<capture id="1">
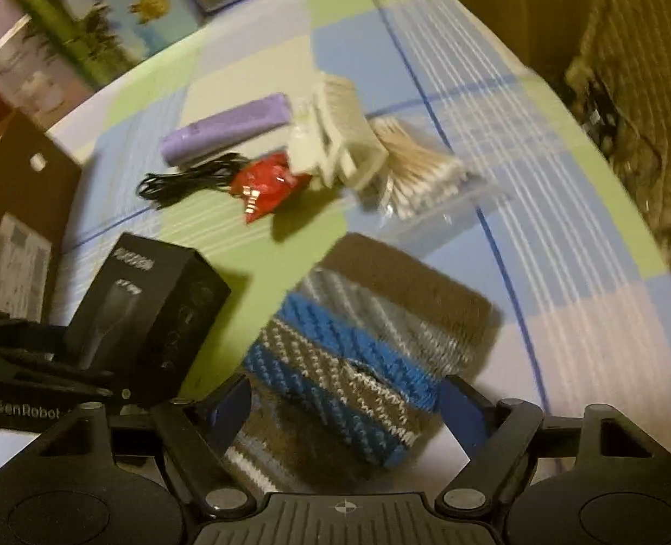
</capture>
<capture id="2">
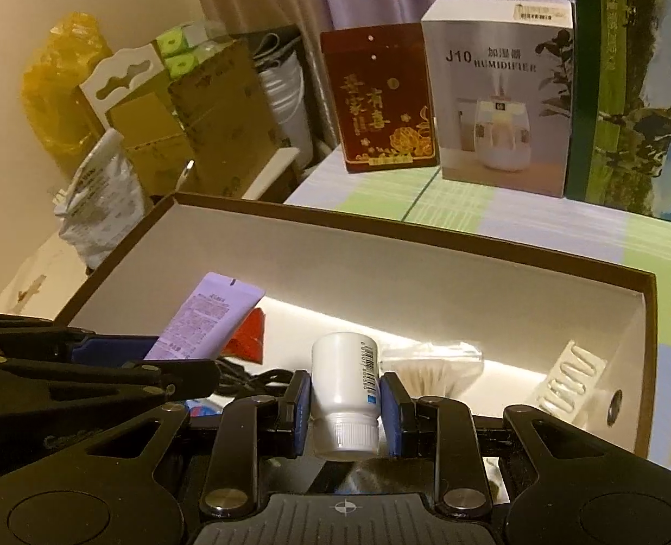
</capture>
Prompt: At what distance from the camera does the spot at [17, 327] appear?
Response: 5.7 inches.

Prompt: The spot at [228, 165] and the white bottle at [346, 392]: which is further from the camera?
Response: The spot at [228, 165].

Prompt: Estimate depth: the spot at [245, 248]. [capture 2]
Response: 12.3 inches.

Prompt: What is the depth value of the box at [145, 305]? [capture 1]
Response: 7.8 inches.

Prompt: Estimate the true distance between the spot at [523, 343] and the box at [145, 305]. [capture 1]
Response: 7.5 inches.

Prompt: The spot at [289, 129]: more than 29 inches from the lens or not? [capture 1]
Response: No.

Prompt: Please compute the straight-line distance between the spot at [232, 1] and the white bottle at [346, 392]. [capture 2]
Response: 69.5 inches.

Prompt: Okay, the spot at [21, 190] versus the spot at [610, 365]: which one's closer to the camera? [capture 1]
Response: The spot at [610, 365].

